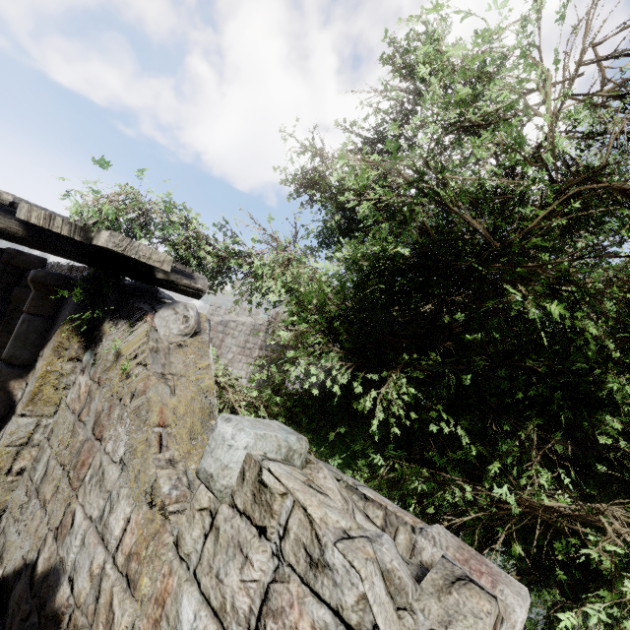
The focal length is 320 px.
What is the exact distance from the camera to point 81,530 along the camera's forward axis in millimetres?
2674

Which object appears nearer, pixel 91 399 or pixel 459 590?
pixel 459 590

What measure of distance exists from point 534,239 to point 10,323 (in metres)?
9.83

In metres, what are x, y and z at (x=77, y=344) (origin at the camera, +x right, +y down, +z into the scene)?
(-2.97, 0.36, 3.94)

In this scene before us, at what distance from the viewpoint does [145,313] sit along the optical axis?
3.44m

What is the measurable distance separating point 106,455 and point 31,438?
1.83 m

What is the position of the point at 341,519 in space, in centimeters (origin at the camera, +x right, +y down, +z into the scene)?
(11, 85, 131)

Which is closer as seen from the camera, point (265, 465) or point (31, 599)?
point (265, 465)

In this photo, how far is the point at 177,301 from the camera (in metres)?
3.62

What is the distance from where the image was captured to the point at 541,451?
2877 mm

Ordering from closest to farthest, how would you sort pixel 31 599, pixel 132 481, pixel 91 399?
pixel 132 481 → pixel 31 599 → pixel 91 399

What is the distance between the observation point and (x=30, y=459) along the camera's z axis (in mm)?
3881

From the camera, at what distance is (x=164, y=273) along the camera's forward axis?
3.97 metres

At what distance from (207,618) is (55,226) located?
11.0 feet

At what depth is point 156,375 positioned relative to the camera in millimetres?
3006

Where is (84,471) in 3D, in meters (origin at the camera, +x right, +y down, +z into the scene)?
(-2.22, 1.50, 3.03)

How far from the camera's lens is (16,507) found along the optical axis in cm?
356

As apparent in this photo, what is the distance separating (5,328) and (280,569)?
9.05m

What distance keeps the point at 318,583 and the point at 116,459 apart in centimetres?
249

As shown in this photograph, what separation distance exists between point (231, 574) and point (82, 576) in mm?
2054

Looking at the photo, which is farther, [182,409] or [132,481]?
[182,409]

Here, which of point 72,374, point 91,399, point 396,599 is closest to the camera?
point 396,599

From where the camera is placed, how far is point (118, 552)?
228cm
